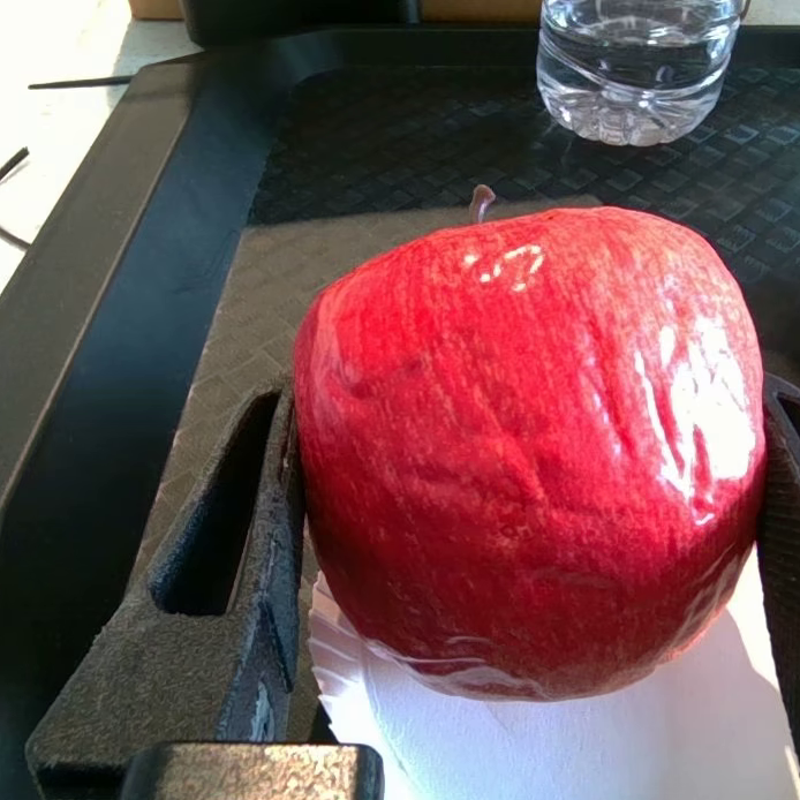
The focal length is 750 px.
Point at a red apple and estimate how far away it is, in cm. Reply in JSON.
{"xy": [530, 367], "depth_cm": 8.3}
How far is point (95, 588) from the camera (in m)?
0.150
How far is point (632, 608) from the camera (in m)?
0.084
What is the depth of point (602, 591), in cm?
8.2
